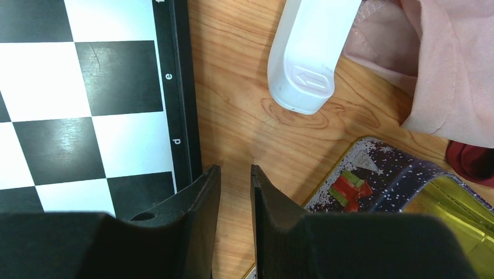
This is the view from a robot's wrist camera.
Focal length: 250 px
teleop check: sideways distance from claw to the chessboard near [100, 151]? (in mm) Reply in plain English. Lining my fingers up with the chessboard near [100, 151] takes a sideways move of 72 millimeters to the left.
